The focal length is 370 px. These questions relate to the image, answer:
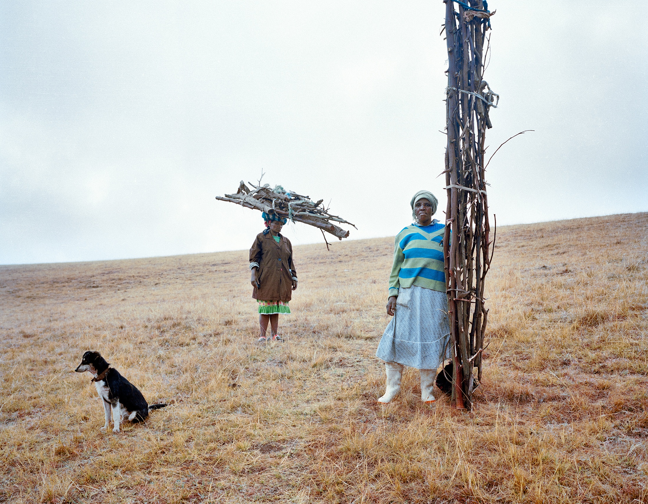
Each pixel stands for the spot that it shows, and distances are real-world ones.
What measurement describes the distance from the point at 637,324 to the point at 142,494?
632 centimetres

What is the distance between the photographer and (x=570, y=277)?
8695mm

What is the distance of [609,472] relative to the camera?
2516 millimetres

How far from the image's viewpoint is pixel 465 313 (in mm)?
3678

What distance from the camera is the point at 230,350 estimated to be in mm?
6445

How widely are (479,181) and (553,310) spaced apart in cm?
429

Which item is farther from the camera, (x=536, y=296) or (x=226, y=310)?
(x=226, y=310)

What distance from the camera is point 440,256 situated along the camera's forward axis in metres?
3.83

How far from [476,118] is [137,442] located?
4.59 metres

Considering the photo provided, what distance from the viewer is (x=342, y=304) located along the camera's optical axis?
10.1 m

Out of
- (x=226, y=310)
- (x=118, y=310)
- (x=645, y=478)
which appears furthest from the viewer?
(x=118, y=310)

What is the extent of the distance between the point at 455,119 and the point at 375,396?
122 inches

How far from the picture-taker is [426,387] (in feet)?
12.9

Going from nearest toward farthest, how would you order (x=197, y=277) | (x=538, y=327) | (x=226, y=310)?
(x=538, y=327), (x=226, y=310), (x=197, y=277)

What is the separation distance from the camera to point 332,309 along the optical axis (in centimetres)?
969

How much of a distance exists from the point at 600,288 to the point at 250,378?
6579mm

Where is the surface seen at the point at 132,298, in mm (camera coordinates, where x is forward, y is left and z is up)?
(18547, 9526, -2321)

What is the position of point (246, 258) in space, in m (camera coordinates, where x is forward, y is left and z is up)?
(33.12, 6.86, -0.55)

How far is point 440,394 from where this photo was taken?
4.02 meters

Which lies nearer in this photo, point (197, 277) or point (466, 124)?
point (466, 124)

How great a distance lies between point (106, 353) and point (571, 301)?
8.78m

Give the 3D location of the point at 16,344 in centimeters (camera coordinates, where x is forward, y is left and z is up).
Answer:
(929, 769, -230)
